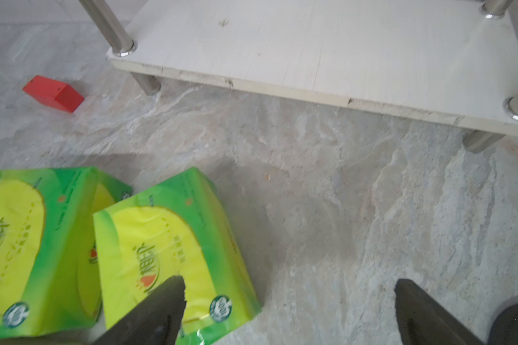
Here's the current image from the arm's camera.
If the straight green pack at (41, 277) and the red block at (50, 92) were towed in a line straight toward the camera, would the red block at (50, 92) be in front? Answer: No.
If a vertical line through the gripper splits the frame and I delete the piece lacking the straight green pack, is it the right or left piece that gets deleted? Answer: Right.
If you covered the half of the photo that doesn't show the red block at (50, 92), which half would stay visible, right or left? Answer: Left.
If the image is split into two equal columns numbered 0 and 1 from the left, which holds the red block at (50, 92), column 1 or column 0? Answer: Column 0.
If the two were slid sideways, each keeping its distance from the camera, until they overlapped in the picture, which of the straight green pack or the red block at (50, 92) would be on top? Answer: The straight green pack.
